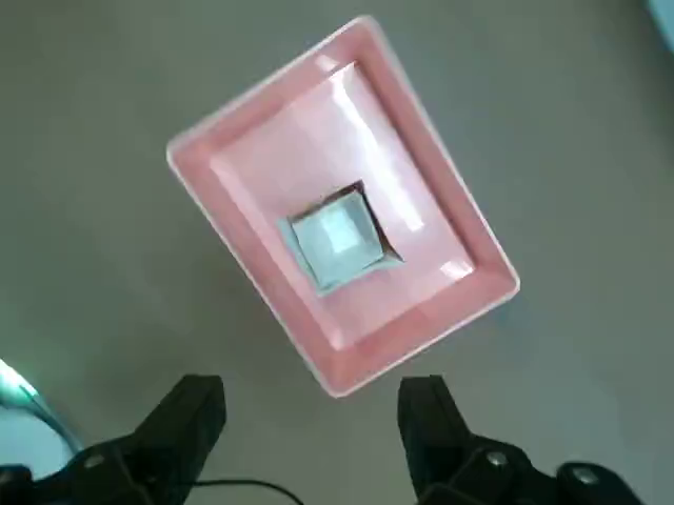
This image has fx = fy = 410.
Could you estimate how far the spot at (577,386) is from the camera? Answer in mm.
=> About 558 millimetres.
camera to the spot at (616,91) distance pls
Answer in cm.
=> About 48.9 centimetres.
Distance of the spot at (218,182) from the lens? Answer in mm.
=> About 493 millimetres.
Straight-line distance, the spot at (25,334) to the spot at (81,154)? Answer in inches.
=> About 9.9 inches.
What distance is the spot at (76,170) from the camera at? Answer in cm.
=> About 49.9 centimetres.
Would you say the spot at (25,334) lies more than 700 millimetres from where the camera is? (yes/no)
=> No.
